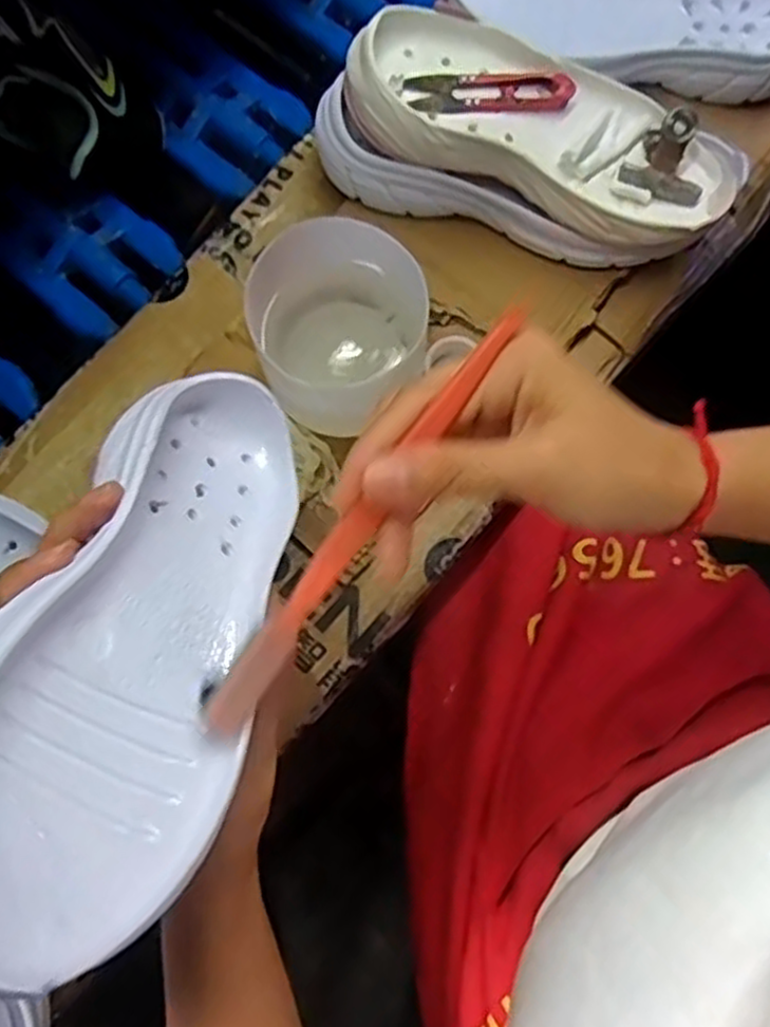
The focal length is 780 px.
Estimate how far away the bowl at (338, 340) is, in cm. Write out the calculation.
Opposite edges: (336, 215), (336, 438)
Real span parallel to the image plane ≈ 12.3 cm
Span in the image = 438 - 215 = 223 px
Depth = focal length · real span / span in the image = 780 · 12.3 / 223 = 43.0 cm
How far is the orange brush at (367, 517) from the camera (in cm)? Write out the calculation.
Opposite edges: (512, 311), (211, 732)
Real span parallel to the image plane ≈ 17.6 cm
Span in the image = √((512 - 211)² + (732 - 311)²) = 518 px
Depth = focal length · real span / span in the image = 780 · 17.6 / 518 = 26.5 cm
